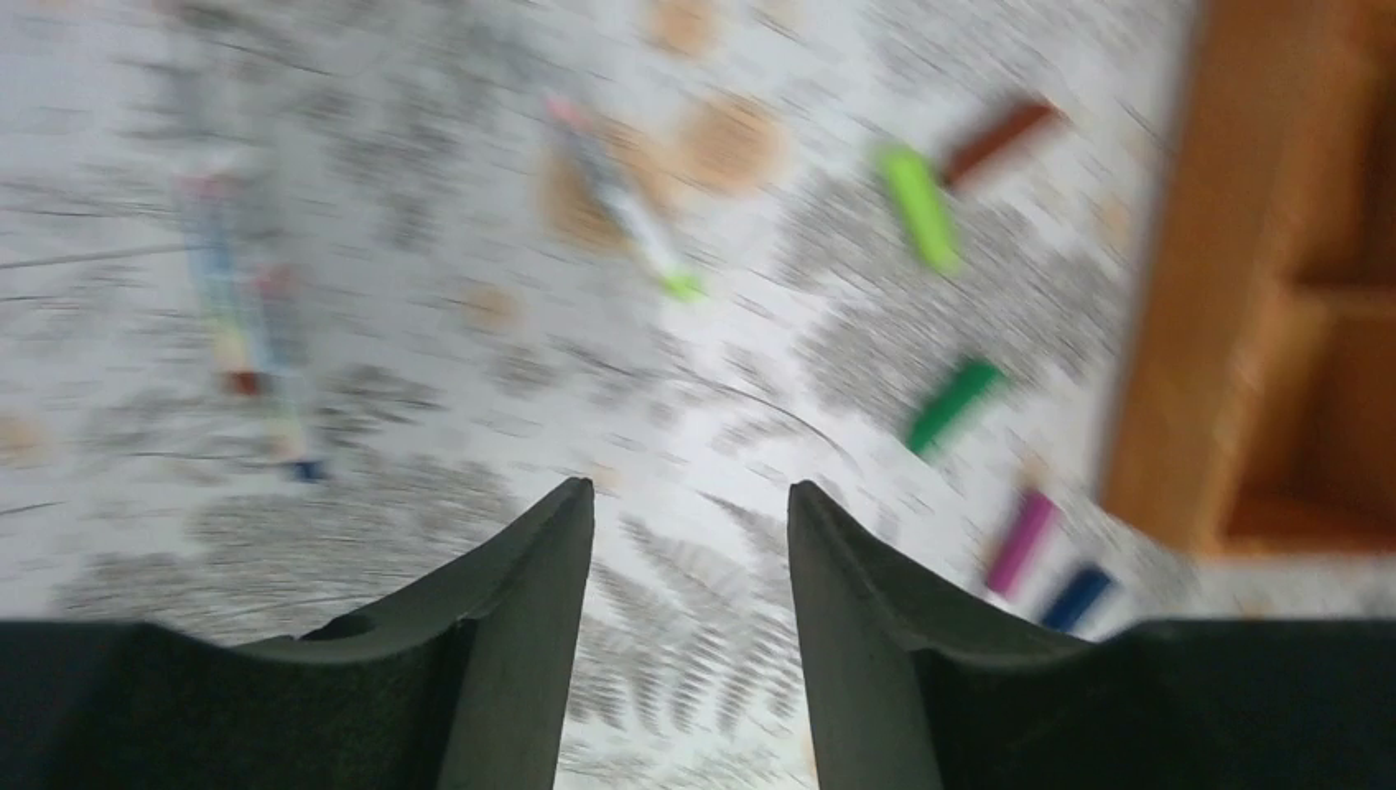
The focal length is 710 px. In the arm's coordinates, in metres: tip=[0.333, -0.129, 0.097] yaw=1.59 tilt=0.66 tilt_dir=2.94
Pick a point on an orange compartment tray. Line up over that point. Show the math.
Orange compartment tray: pixel (1250, 280)
Spot straight below the gripper: (648, 396)
Offset right in the picture ≈ 0.183 m
Offset up in the picture ≈ 0.039 m
Picture right, in the arm's axes = (cos(yaw), sin(yaw)) = (cos(1.59), sin(1.59)) = (-0.019, 1.000)
Picture up, in the arm's axes = (-sin(yaw), cos(yaw)) = (-1.000, -0.019)
Move = offset right · picture right + offset up · picture up = 0.183 · (-0.019, 1.000) + 0.039 · (-1.000, -0.019) = (-0.042, 0.182) m
Target = tip + move = (0.333, -0.129) + (-0.042, 0.182) = (0.291, 0.053) m
Distance to move = √((-0.042)² + 0.182²) = 0.187 m
Lined up to begin with (within 0.02 m)? 0.187 ≥ 0.02, so no
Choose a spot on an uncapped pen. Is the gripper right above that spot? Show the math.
Uncapped pen: pixel (626, 206)
Spot straight below the gripper: (648, 396)
Offset right in the picture ≈ -0.007 m
Offset up in the picture ≈ 0.061 m
Picture right, in the arm's axes = (cos(yaw), sin(yaw)) = (cos(1.59), sin(1.59)) = (-0.019, 1.000)
Picture up, in the arm's axes = (-sin(yaw), cos(yaw)) = (-1.000, -0.019)
Move = offset right · picture right + offset up · picture up = -0.007 · (-0.019, 1.000) + 0.061 · (-1.000, -0.019) = (-0.061, -0.008) m
Target = tip + move = (0.333, -0.129) + (-0.061, -0.008) = (0.272, -0.137) m
Distance to move = √((-0.061)² + (-0.008)²) = 0.062 m
Lined up (within 0.02 m)? 0.062 ≥ 0.02, so no
